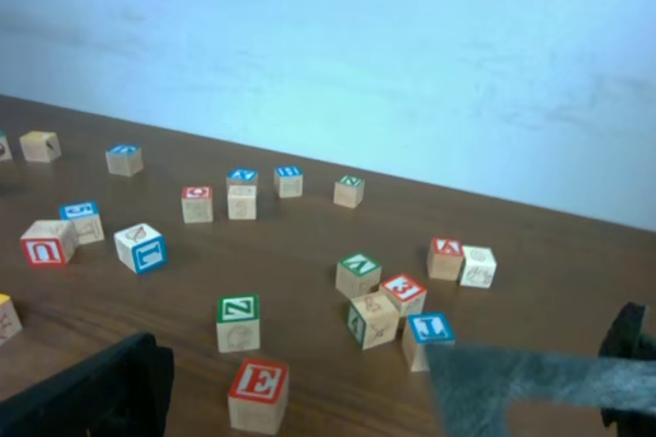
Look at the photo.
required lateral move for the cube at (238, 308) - left
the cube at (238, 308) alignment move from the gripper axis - left by 9.9 cm and down by 13.0 cm
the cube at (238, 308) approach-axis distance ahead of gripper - 18.1 cm
